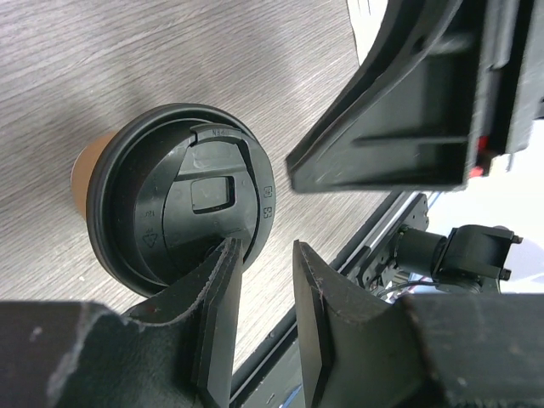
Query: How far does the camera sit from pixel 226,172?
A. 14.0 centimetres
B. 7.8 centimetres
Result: A. 14.0 centimetres
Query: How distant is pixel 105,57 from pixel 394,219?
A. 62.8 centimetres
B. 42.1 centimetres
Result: B. 42.1 centimetres
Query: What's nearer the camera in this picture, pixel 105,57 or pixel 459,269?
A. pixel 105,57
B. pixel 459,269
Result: A. pixel 105,57
